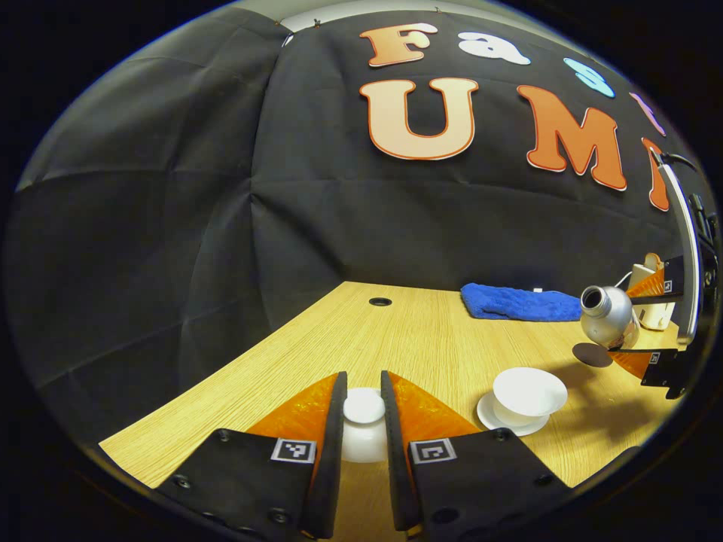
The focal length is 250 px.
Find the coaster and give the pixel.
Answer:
[592,355]

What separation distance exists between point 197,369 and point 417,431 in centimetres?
54.4

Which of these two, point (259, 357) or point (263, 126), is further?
point (263, 126)

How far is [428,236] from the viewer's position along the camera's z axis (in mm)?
616

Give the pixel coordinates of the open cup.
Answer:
[527,393]

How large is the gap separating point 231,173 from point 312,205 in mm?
249

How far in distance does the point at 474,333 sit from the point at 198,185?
66.5 cm

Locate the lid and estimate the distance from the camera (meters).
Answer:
(364, 433), 0.087 meters

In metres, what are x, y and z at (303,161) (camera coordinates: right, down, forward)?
(-0.158, -0.344, 0.589)

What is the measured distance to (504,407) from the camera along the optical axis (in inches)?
5.97

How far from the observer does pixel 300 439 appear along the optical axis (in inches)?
2.82

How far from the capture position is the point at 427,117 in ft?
1.621

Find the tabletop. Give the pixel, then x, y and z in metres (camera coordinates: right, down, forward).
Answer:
(403, 339), at (0.072, 0.133, 0.394)

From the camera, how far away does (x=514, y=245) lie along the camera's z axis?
1.784 feet

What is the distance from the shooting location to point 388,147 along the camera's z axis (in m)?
0.553

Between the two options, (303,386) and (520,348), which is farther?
(520,348)

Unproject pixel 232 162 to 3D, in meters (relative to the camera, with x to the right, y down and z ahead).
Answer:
(-0.331, -0.321, 0.498)

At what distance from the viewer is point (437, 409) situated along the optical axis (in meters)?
0.096

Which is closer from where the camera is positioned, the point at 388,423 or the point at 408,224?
the point at 388,423

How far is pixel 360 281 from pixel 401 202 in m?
0.283

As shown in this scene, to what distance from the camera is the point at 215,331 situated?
0.488m
